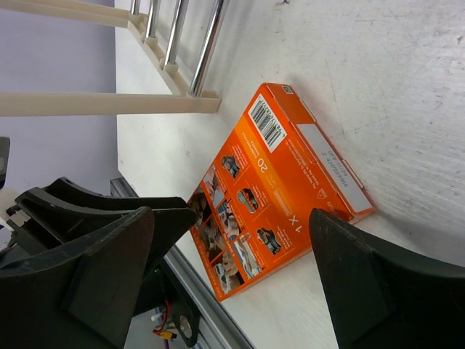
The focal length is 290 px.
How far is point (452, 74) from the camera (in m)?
0.121
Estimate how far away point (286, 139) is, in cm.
16.9
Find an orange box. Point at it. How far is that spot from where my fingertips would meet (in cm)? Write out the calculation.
Where the fingertips would meet: at (225, 209), depth ≈ 14.9 cm
Orange box: at (277, 169), depth ≈ 17.8 cm
Forward = object depth - fingertip depth = 17.8 - 14.9 = 2.9 cm
Right of the fingertips ≈ 3.2 cm
Down from the fingertips ≈ -2.2 cm
Distance = √(forward² + right² + down²) = √(2.9² + 3.2² + (-2.2)²) = 4.8 cm
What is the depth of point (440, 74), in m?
0.124
